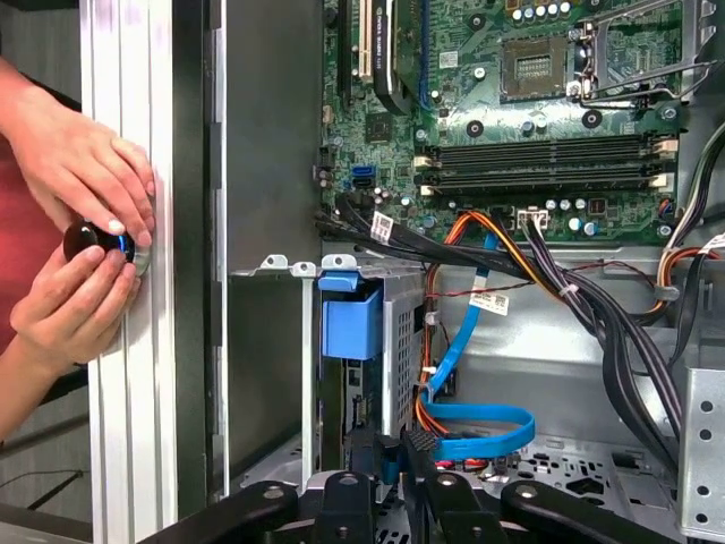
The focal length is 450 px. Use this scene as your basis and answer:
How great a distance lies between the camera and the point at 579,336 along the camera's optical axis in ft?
1.043

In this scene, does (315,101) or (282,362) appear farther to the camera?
(315,101)

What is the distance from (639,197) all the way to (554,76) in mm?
98

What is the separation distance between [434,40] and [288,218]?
6.72 inches

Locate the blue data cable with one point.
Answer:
(482,445)

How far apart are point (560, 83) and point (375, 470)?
28.0 centimetres

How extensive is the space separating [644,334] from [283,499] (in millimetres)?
205

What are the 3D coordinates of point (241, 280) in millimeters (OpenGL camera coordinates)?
(-63, -2, -241)

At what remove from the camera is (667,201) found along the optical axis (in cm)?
27.2

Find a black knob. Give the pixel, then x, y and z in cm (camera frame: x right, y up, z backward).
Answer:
(92, 240), at (-24.8, 3.4, -41.3)

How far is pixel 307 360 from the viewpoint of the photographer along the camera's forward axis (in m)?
0.217

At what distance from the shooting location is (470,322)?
27.5 centimetres

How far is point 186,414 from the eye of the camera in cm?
22.2

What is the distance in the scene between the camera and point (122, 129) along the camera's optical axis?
0.464 m

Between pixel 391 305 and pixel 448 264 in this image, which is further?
pixel 448 264

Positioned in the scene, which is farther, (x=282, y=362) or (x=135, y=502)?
(x=135, y=502)

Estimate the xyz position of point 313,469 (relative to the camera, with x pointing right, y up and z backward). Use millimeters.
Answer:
(-23, -95, -222)

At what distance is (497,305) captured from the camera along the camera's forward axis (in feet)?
0.909

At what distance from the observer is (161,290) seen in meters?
0.453
